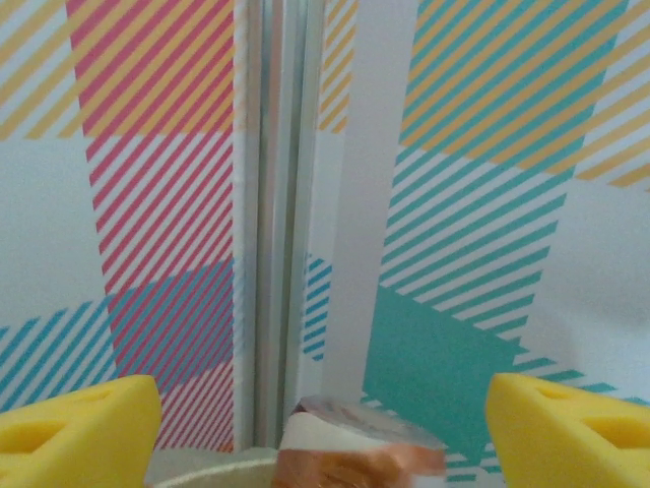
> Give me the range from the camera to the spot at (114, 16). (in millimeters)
Roughly 178 millimeters.
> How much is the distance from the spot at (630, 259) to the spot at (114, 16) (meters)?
Roughly 0.248 meters in a straight line.
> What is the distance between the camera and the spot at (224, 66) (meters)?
It's 0.227 meters away.
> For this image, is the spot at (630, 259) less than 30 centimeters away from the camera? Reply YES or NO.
YES
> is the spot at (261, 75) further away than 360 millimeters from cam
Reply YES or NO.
NO
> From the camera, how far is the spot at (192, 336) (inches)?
The spot at (192, 336) sits about 10.9 inches away.
